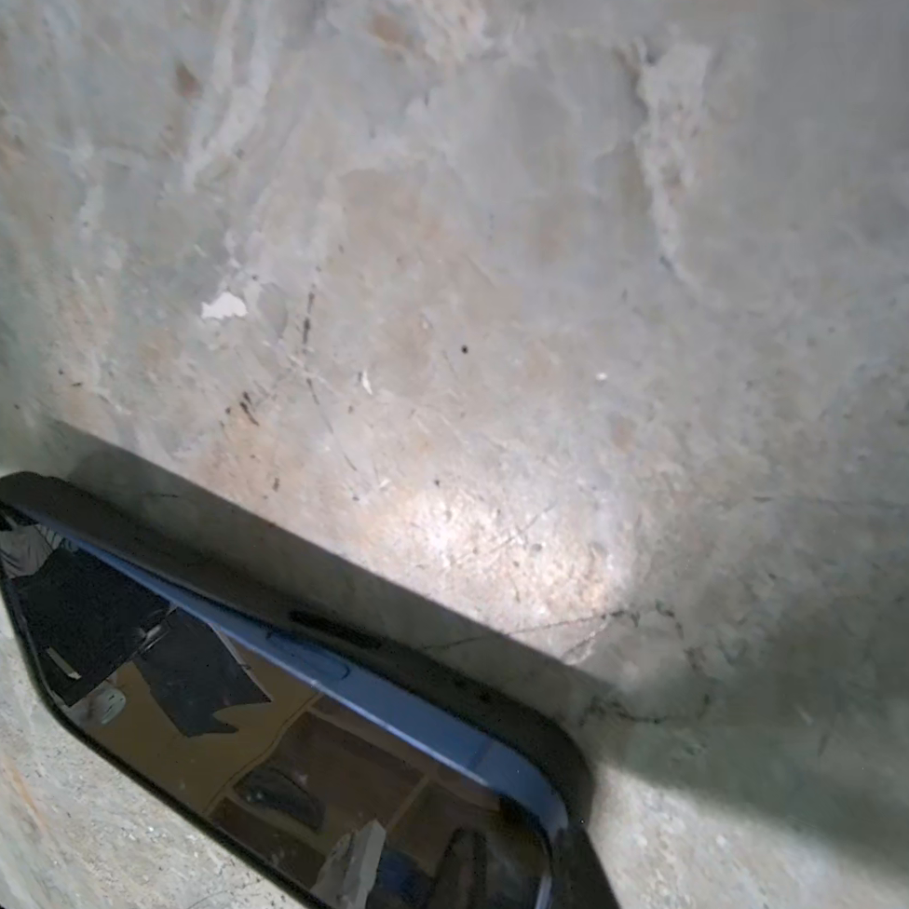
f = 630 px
Estimate the camera's range to the phone case near [224, 587]. Give it in centimeters. Tell me briefly.
Answer:
I'd estimate 12.5 cm.
In its own camera frame, must the tool tip rise or drop to point straight at the phone case near [224, 587]? Tell me briefly.
Answer:
The answer is up.
Tell me if the phone case near [224, 587] is further right than the fingers. Return a boolean.
Answer:
False
